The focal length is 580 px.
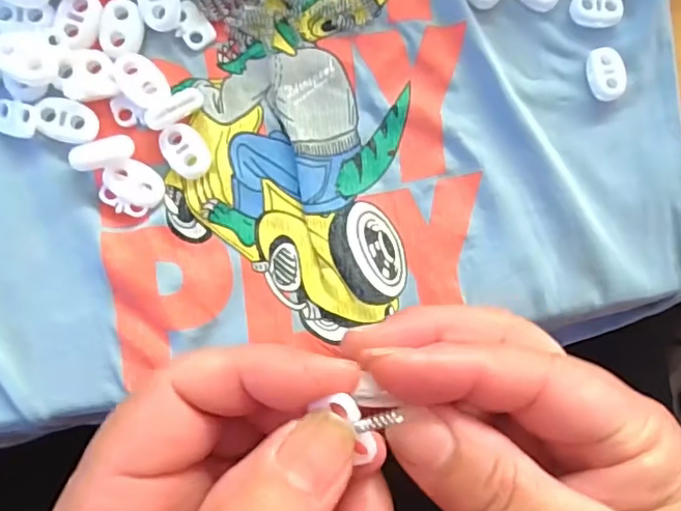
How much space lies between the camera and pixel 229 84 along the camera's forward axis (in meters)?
0.234

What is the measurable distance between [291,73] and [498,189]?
0.310 ft

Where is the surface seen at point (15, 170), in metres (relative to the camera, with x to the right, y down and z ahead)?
(-0.118, -0.031, 0.225)

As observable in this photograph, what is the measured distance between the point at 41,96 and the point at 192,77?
0.175 ft

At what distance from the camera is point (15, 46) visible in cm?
21.9

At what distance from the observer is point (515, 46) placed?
241 mm

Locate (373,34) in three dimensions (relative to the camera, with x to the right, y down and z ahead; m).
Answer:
(0.014, -0.089, 0.238)

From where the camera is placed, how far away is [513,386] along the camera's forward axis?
0.135 metres

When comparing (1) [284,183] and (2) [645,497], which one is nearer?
(2) [645,497]

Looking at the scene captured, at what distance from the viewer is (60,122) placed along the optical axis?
0.224 meters

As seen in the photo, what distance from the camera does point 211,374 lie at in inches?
5.25

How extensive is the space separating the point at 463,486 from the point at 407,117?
149mm

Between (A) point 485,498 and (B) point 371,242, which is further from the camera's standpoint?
(B) point 371,242

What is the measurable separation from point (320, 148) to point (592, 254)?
11.9cm

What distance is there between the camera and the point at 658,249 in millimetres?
236

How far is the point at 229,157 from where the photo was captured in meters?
0.228

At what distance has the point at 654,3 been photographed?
0.785 feet

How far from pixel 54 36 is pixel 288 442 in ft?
0.589

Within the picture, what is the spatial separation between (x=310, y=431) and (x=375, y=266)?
10.6 cm

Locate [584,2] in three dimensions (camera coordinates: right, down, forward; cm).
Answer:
(10.2, -10.6, 23.9)

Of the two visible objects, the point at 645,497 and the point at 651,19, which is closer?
the point at 645,497
